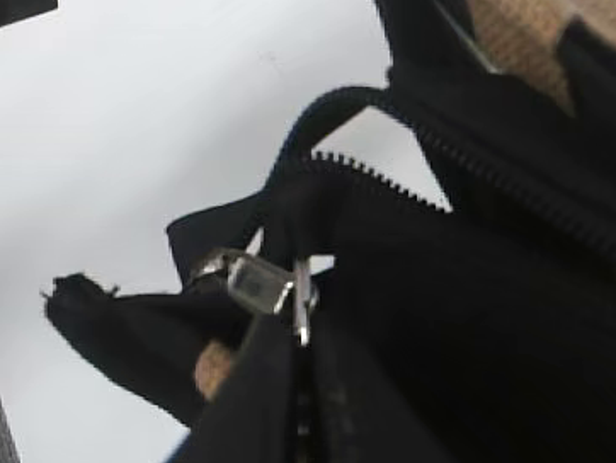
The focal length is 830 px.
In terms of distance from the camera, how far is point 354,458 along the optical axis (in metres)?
0.082

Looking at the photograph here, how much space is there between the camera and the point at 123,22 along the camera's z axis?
17.69 inches

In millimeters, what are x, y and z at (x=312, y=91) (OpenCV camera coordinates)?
(2, -62, 365)

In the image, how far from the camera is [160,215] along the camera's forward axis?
39.2 centimetres

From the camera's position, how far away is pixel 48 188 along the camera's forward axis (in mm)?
441

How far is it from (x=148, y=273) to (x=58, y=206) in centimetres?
8.0

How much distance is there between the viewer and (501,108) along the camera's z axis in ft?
0.414

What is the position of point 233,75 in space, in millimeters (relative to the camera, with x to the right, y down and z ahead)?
(-35, -74, 394)

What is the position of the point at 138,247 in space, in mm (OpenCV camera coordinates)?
(-80, 8, 394)

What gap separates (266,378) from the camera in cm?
9.8

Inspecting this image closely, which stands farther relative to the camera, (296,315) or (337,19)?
(337,19)

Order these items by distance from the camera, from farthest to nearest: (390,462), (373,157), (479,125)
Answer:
(373,157)
(479,125)
(390,462)

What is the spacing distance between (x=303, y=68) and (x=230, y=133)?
0.149 feet

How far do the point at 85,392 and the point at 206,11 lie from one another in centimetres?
19.3

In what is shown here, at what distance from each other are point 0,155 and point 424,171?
0.262 m

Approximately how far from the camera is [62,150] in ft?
1.460

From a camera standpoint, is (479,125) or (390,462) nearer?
(390,462)

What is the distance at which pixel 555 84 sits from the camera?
4.92 inches

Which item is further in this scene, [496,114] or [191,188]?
[191,188]

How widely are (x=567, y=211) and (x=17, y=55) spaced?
17.37 inches

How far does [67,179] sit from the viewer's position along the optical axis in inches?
17.14

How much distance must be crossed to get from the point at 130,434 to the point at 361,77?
182 mm

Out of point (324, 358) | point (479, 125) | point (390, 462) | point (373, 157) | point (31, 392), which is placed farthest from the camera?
point (31, 392)
